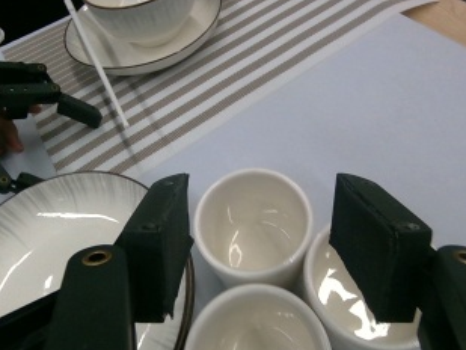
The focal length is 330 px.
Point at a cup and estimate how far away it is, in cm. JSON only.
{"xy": [254, 213], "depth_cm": 22.1}
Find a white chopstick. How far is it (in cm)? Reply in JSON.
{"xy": [88, 47], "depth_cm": 32.9}
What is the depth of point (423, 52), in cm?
31.0
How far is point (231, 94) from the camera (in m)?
0.320
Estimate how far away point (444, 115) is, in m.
0.269
